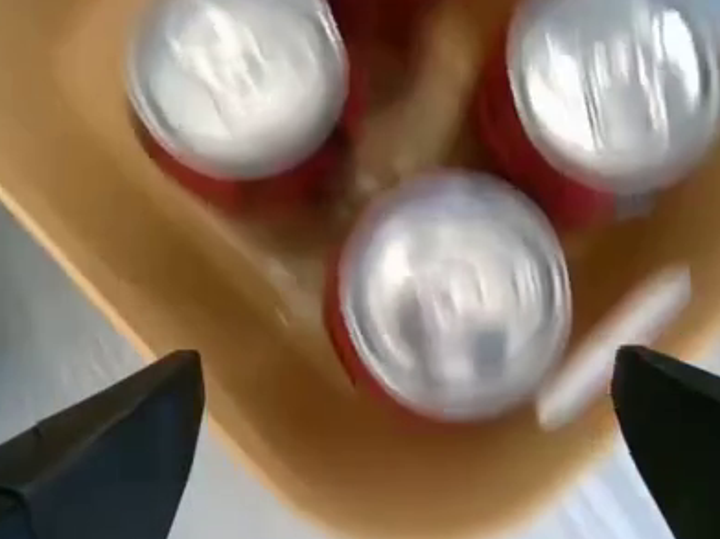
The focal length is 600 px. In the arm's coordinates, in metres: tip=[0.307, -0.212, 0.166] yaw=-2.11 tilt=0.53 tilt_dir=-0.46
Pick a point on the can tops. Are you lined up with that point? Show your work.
Can tops: pixel (448, 293)
Spot straight below the gripper: (404, 383)
Error right in the picture ≈ 0.011 m
Error up in the picture ≈ 0.022 m
Picture right, in the arm's axes = (cos(yaw), sin(yaw)) = (cos(-2.11), sin(-2.11)) = (-0.513, -0.858)
Picture up, in the arm's axes = (-sin(yaw), cos(yaw)) = (0.858, -0.513)
Move = error right × picture right + error up × picture up = 0.011 × (-0.513, -0.858) + 0.022 × (0.858, -0.513) = (0.013, -0.021) m
New position = tip + move = (0.307, -0.212) + (0.013, -0.021) = (0.320, -0.233) m
Length of the move = √(0.013² + (-0.021)²) = 0.025 m
Lined up (within 0.02 m)? 0.025 ≥ 0.02, so no
